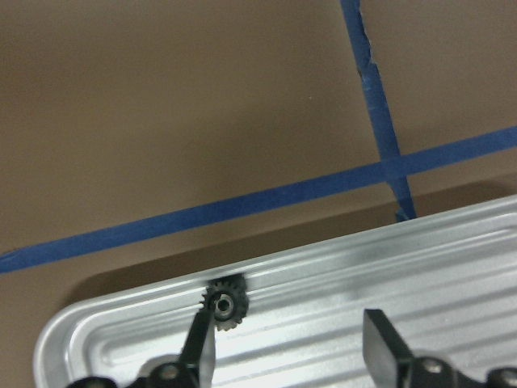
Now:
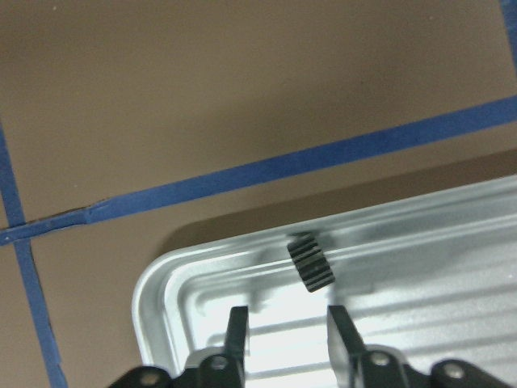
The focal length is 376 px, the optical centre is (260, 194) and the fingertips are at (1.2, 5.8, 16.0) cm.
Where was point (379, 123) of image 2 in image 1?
[270, 182]
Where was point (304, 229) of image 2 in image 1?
[215, 275]
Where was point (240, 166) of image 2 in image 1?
[148, 218]
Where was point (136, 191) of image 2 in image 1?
[43, 242]
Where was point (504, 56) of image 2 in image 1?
[367, 130]
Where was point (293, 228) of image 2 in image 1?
[204, 275]
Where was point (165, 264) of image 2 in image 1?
[71, 315]
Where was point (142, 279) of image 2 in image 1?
[46, 331]
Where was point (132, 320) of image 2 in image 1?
[34, 373]
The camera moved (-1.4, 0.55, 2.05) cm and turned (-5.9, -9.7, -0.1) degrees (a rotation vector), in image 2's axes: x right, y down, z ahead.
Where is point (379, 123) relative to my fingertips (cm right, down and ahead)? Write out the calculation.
Same point in image 1: (270, 182)
Lens distortion: small
Corrected for the turn = (270, 182) rotated by (5.9, 9.7, 0.1) degrees = (335, 142)
Disparity in x = 335 - 379 = -44 px
Pixels from centre = 335 - 260 = 75 px
Depth = (focal length × move right - pixels from centre × move ahead) / disparity = (376 × (-1.4) - 75 × 2.05) / (-44) = (-526.4 - 153.75) / (-44) = -680.15 / (-44) = 15.5 cm
Right of the camera = (x - centre x) × depth / focal length = (379 - 260) × 15.5 / 376 = 4.9 cm
Down from the camera = (y - centre y) × depth / focal length = (123 - 194) × 15.5 / 376 = -2.9 cm
From the fingertips = (right, down, depth) - fingertips = (4.9, -2.9, 15.5) - (1.2, 5.8, 16.0) = (3.7, -8.7, -0.5) cm
Would closing now pinch that exact spot? no
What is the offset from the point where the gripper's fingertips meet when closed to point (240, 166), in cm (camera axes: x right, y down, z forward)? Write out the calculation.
Same point in image 1: (148, 218)
Lens distortion: small
Corrected for the turn = (148, 218) rotated by (5.9, 9.7, 0.1) degrees = (215, 179)
Disparity in x = 215 - 240 = -25 px
Pixels from centre = 215 - 260 = -45 px
Depth = (focal length × move right - pixels from centre × move ahead) / disparity = (376 × (-1.4) - (-45) × 2.05) / (-25) = (-526.4 - (-92.25)) / (-25) = -434.15 / (-25) = 17.4 cm
Right of the camera = (x - centre x) × depth / focal length = (240 - 260) × 17.4 / 376 = -0.9 cm
Down from the camera = (y - centre y) × depth / focal length = (166 - 194) × 17.4 / 376 = -1.3 cm
From the fingertips = (right, down, depth) - fingertips = (-0.9, -1.3, 17.4) - (1.2, 5.8, 16.0) = (-2.1, -7.1, 1.4) cm
Would closing now pinch that exact spot? no
